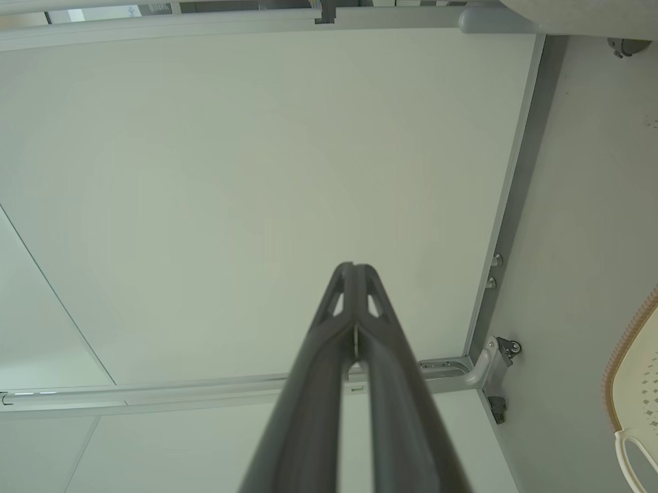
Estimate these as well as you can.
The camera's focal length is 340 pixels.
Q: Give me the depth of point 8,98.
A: approx. 64.6 cm
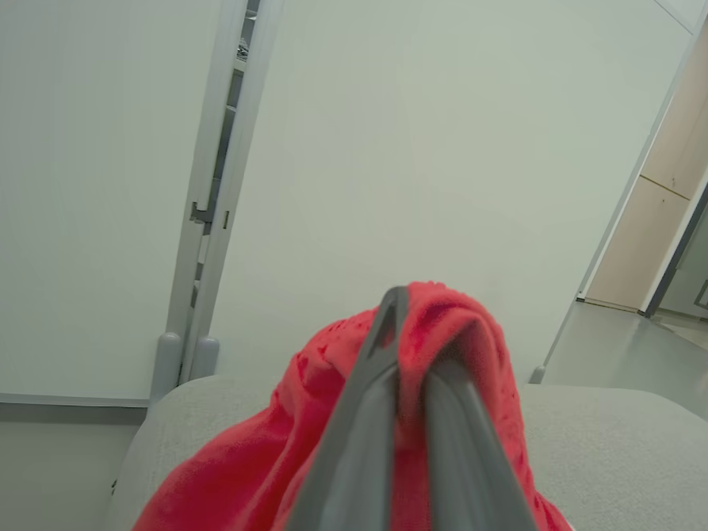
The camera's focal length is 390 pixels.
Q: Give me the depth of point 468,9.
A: approx. 73.1 cm
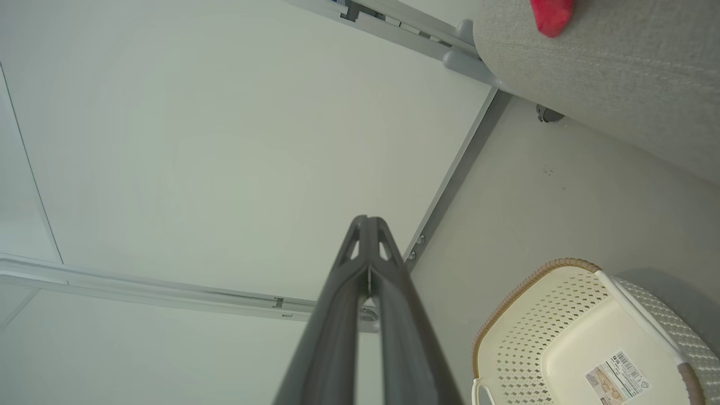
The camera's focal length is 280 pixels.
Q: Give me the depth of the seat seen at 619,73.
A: approx. 18.8 cm
